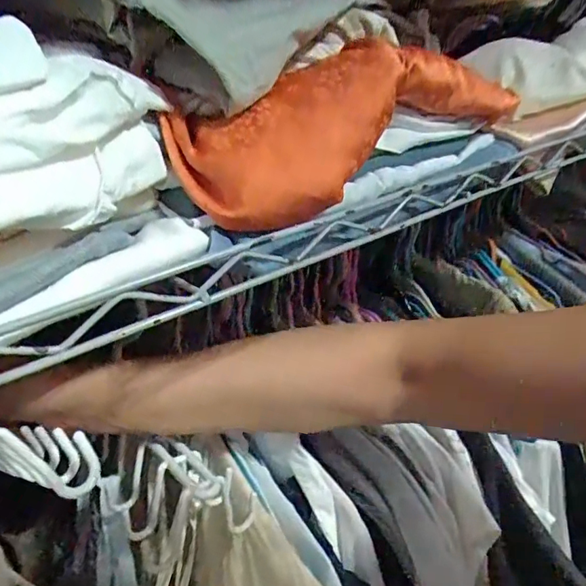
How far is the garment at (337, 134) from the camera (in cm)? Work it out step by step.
Endpoints: (196, 205), (509, 89)
Physical size ~ 21.1 cm
Size in the image = sqrt((509 - 196)**2 + (205 - 89)**2) = 334 px
Focal length ~ 490 px
Distance from the camera = focal length * physical size / size in the image = 490 * 21.1 / 334 = 31.0 cm
